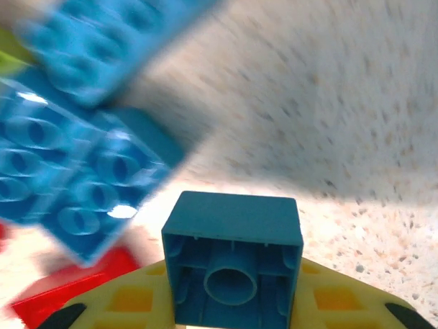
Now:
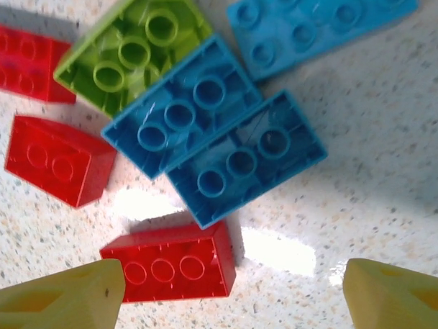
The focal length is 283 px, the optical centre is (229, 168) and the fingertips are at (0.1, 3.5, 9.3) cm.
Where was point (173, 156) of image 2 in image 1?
[40, 200]
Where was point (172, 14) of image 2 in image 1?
out of view
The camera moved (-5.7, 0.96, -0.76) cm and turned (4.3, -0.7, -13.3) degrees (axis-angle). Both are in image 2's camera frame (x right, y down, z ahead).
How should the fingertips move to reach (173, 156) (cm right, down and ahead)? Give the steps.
Match in image 1: (40, 200)
Lens distortion: small
Corrected for the turn = (40, 200) rotated by (-4.3, 0.7, 13.3) degrees = (39, 177)
Shift in x = 39 - 173 = -134 px
Pixels from centre = 39 - 229 = -190 px
Depth = (focal length × move right - pixels from centre × move ahead) / shift = (283 × (-5.7) - (-190) × (-0.76)) / (-134) = (-1613.1 - 144.4) / (-134) = -1757.5 / (-134) = 13.1 cm
Right of the camera = (x - centre x) × depth / focal length = (173 - 229) × 13.1 / 283 = -2.6 cm
Down from the camera = (y - centre y) × depth / focal length = (156 - 168) × 13.1 / 283 = -0.6 cm
Offset = (right, down, depth) - fingertips = (-2.6, -0.6, 13.1) - (0.1, 3.5, 9.3) = (-2.7, -4.1, 3.8) cm
Between the fingers? no
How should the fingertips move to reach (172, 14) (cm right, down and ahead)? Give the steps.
Match in image 1: out of view, so can't triangulate
Depth ≈ 11.2 cm
Right of the camera = (x - centre x) × depth / focal length = (172 - 229) × 11.2 / 283 = -2.3 cm
Down from the camera = (y - centre y) × depth / focal length = (14 - 168) × 11.2 / 283 = -6.1 cm
Offset = (right, down, depth) - fingertips = (-2.3, -6.1, 11.2) - (0.1, 3.5, 9.3) = (-2.4, -9.6, 1.9) cm
Between the fingers? no
